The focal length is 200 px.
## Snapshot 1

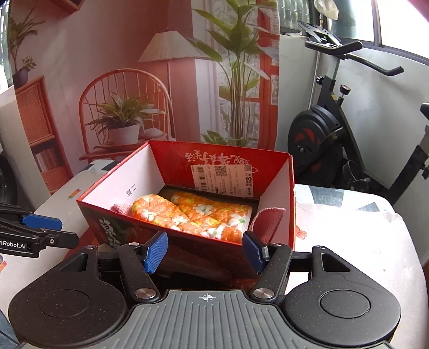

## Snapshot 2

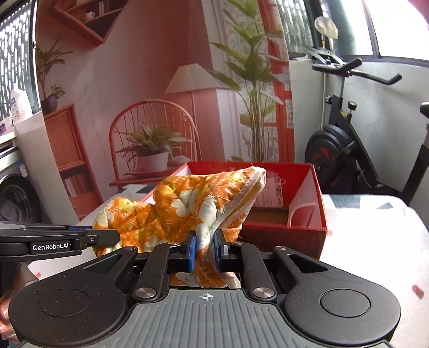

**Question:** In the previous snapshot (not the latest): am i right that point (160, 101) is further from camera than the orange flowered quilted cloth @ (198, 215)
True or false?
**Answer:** true

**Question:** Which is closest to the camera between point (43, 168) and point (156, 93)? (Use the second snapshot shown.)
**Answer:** The closer one is point (156, 93).

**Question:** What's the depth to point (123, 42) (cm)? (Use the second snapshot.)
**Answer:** Estimated at 66.7cm.

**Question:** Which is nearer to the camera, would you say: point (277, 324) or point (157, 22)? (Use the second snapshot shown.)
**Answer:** Going with point (277, 324).

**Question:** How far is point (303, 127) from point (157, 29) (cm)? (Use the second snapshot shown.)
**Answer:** Close to 114.1cm.

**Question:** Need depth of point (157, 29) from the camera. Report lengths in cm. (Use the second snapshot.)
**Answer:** Roughly 66.6cm from the viewpoint.

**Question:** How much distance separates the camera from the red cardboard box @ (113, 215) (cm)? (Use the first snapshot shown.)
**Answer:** Estimated at 24.4cm.

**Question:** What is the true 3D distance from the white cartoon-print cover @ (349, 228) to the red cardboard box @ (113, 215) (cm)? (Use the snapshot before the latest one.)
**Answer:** 44.8cm or so.

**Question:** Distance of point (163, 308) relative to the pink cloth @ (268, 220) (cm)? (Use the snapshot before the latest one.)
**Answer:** Around 23.8cm.

